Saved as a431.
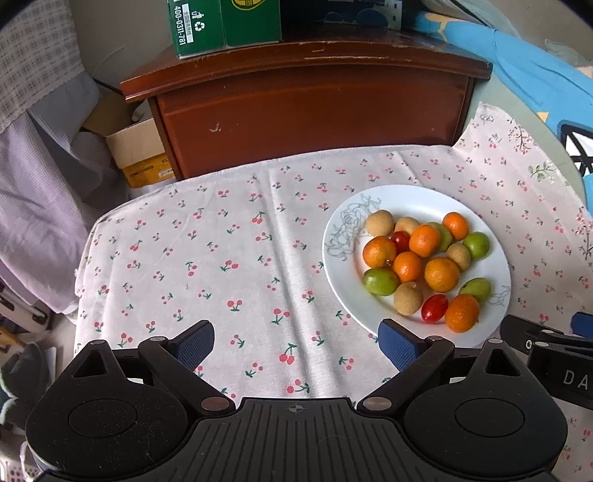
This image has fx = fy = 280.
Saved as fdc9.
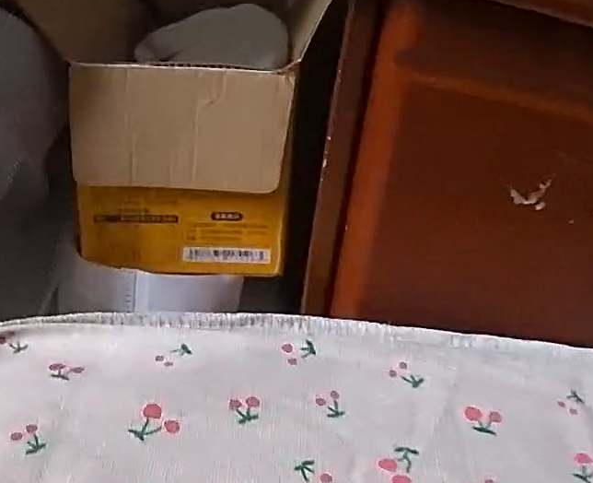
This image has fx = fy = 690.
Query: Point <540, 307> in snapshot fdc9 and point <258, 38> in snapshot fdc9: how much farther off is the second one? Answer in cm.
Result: 23.5
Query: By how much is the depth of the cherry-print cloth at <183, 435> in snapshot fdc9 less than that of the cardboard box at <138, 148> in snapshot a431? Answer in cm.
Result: 18.9
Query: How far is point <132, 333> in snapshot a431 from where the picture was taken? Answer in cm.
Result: 22.8
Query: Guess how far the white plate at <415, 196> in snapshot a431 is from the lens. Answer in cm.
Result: 30.8
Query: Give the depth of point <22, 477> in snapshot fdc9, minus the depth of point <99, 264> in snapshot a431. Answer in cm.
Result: -8.7
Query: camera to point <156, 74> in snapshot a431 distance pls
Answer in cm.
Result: 22.1
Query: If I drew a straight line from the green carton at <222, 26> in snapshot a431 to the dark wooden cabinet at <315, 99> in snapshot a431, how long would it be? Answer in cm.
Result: 14.9
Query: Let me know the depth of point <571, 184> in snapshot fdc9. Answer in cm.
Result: 24.0
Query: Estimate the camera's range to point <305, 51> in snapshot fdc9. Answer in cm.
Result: 38.8
